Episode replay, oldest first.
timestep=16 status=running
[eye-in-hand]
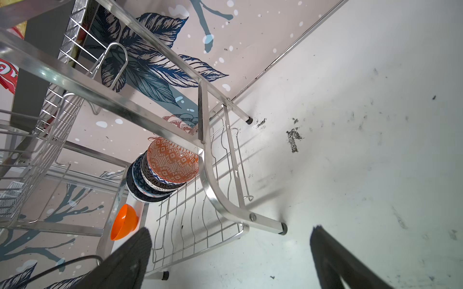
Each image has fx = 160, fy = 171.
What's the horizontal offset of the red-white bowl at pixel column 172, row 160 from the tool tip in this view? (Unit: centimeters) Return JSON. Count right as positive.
{"right_cm": -14.1}

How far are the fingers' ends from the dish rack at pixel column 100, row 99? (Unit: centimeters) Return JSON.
{"value_cm": 13.7}

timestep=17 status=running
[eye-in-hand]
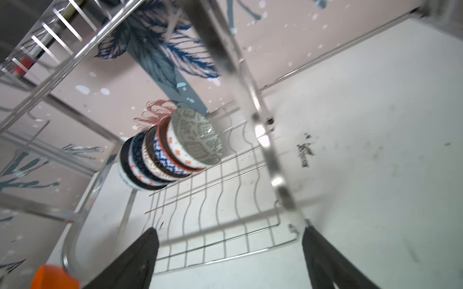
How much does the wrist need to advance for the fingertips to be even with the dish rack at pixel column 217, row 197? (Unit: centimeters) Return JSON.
{"value_cm": 18.5}

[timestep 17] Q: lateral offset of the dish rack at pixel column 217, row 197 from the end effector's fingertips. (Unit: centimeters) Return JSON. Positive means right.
{"right_cm": -2.3}

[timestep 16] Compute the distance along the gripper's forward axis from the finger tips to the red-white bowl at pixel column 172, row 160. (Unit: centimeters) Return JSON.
{"value_cm": 28.4}

